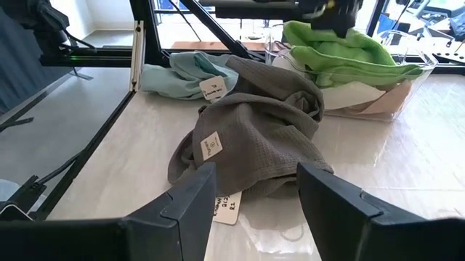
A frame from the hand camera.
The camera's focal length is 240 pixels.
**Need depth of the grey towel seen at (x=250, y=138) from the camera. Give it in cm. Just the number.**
26.5

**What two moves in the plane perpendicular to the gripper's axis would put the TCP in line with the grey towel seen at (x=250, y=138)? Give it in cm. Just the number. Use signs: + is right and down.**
0.4, 4.4

